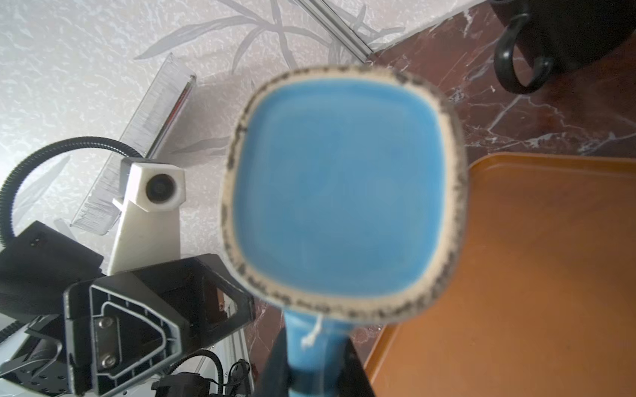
| more remote of point (30, 21) and point (594, 154) | point (30, 21) |
| point (481, 140) depth estimate | 11.7 inches |
| point (30, 21)–point (560, 126) distance | 32.6 inches |
